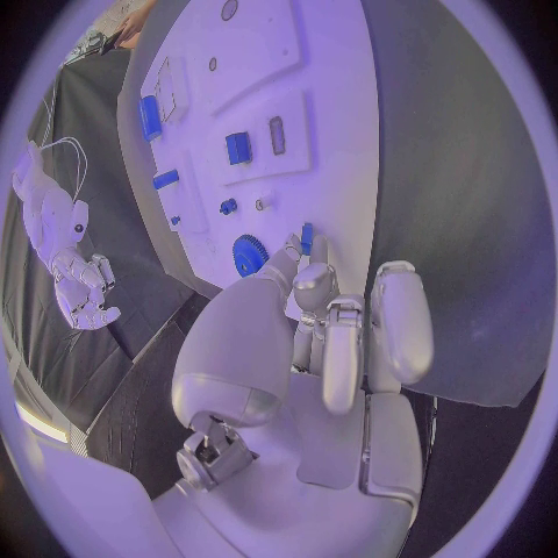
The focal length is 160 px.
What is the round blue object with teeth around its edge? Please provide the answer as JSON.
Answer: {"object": "gear"}
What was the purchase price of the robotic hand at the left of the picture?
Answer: The photo cannot reveal that.
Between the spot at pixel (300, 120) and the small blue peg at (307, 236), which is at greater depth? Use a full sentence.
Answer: Of the spot at pixel (300, 120) and the small blue peg at (307, 236), the one farther from the camera is the small blue peg at (307, 236).
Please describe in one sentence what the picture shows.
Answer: A fisheye view shows a robotic hand reaching towards a pale work surface that holds several blue parts, with another robotic hand visible at the left.
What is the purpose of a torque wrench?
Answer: A torque wrench is used to tighten fasteners to a specified torque.
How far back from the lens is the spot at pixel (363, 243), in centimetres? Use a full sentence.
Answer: The distance from the camera to the spot at pixel (363, 243) is 12.4 cm.
